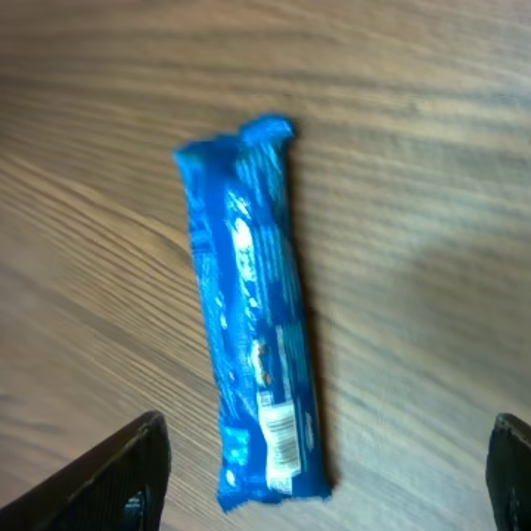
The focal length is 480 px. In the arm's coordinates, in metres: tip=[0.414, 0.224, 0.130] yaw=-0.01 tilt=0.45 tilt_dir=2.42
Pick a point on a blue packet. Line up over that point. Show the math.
Blue packet: at (230, 164)
Spot straight below the gripper: (428, 299)
Gap right in the image ≈ -0.086 m
Gap up in the image ≈ 0.062 m
Image right, in the arm's axes = (cos(yaw), sin(yaw)) = (cos(-0.01), sin(-0.01)) = (1.000, -0.010)
Image up, in the arm's axes = (-sin(yaw), cos(yaw)) = (0.010, 1.000)
Move = gap right × image right + gap up × image up = -0.086 × (1.000, -0.010) + 0.062 × (0.010, 1.000) = (-0.085, 0.063) m
New position = tip + move = (0.414, 0.224) + (-0.085, 0.063) = (0.329, 0.287) m
Length of the move = √((-0.085)² + 0.063²) = 0.106 m
Lined up before moving (within 0.02 m)? 0.106 ≥ 0.02, so no
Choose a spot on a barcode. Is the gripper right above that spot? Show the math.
Barcode: at (276, 415)
Spot straight below the gripper: (428, 299)
Gap right in the image ≈ -0.062 m
Gap up in the image ≈ -0.054 m
Image right, in the arm's axes = (cos(yaw), sin(yaw)) = (cos(-0.01), sin(-0.01)) = (1.000, -0.010)
Image up, in the arm's axes = (-sin(yaw), cos(yaw)) = (0.010, 1.000)
Move = gap right × image right + gap up × image up = -0.062 × (1.000, -0.010) + (-0.054) × (0.010, 1.000) = (-0.063, -0.053) m
New position = tip + move = (0.414, 0.224) + (-0.063, -0.053) = (0.351, 0.171) m
Length of the move = √((-0.063)² + (-0.053)²) = 0.082 m
Lined up (within 0.02 m)? 0.082 ≥ 0.02, so no
